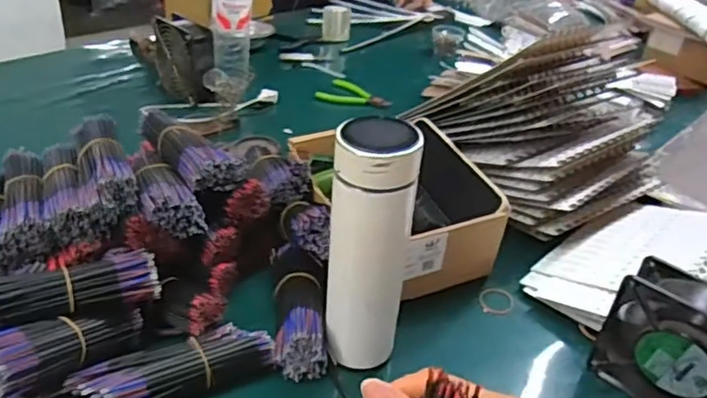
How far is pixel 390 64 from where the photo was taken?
126.1 cm

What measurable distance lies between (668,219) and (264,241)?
47.9 cm

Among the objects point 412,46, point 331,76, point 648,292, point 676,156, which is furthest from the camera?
point 412,46

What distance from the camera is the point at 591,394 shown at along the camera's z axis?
56.9 cm

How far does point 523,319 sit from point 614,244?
170 millimetres

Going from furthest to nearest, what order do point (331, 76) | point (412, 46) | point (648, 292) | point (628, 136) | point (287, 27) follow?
point (287, 27)
point (412, 46)
point (331, 76)
point (628, 136)
point (648, 292)

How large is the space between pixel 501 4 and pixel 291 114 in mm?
724

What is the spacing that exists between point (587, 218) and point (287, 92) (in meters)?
0.493

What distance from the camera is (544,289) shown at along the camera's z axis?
63.7 cm

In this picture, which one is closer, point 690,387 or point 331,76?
point 690,387

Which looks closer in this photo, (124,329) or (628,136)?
(124,329)

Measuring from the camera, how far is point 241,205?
598mm

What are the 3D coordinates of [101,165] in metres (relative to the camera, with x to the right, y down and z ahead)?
(-0.229, -0.031, 0.531)

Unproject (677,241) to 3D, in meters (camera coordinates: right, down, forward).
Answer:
(0.347, 0.047, 0.699)

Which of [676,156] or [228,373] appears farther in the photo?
[676,156]

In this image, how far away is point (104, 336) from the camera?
496 millimetres

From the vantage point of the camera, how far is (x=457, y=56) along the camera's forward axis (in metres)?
1.061

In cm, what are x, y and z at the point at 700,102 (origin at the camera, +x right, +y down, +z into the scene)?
(64.9, -17.9, 123.5)

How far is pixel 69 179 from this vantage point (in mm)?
553

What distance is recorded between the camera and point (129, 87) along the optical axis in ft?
3.149

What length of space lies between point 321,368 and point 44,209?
28.7 cm

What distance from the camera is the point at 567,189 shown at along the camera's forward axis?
0.705 metres

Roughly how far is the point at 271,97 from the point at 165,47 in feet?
0.592
